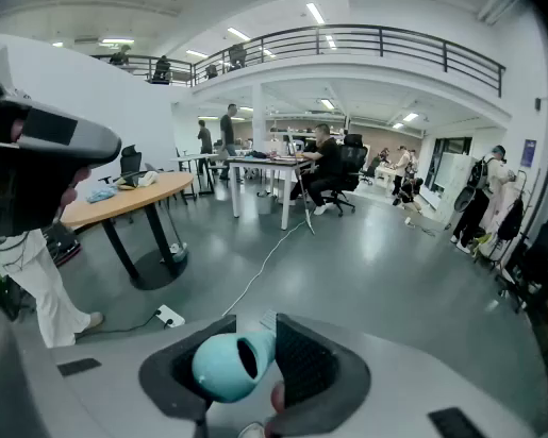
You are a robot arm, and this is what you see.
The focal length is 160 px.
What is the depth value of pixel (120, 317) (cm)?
That's 70.6 cm.

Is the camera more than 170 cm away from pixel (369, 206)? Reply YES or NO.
YES

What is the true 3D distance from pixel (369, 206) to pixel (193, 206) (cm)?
308.9 cm

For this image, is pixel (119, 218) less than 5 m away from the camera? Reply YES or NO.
YES

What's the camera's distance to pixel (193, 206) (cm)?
Approximately 235.4 cm.

